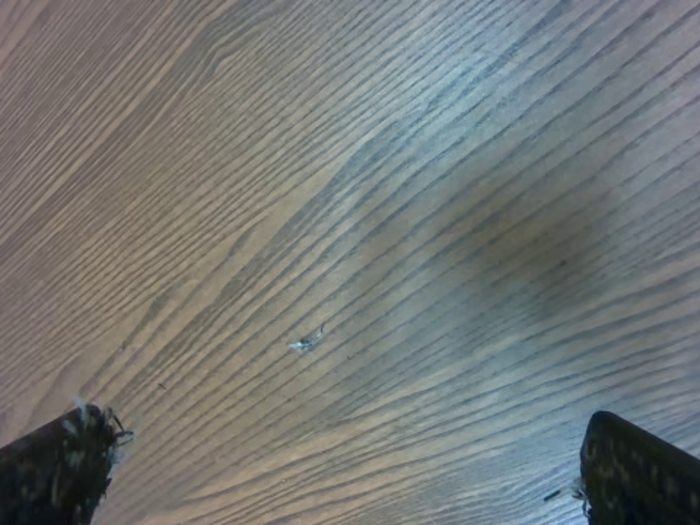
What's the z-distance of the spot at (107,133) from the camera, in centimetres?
28.4

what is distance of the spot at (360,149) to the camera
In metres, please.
0.242

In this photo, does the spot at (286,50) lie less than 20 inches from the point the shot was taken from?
Yes.

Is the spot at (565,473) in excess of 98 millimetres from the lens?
Yes.

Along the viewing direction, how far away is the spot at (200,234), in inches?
10.9

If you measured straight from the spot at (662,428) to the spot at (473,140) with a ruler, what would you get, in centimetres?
16.6

